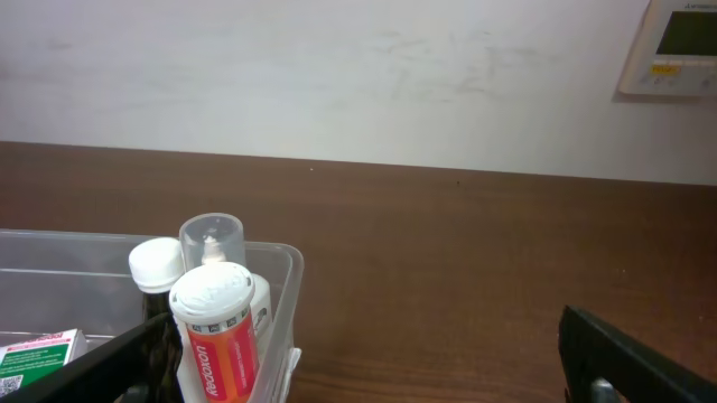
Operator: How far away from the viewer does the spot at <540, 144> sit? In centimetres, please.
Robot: About 60.0 centimetres.
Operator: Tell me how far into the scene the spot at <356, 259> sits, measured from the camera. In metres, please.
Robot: About 0.399 metres.
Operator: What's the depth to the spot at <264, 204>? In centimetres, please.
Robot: About 49.9 centimetres.
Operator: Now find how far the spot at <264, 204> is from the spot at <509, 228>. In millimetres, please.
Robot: About 323 millimetres.
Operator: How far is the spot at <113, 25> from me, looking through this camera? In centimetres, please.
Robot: About 56.9 centimetres.
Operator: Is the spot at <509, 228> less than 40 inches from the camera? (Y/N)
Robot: Y.
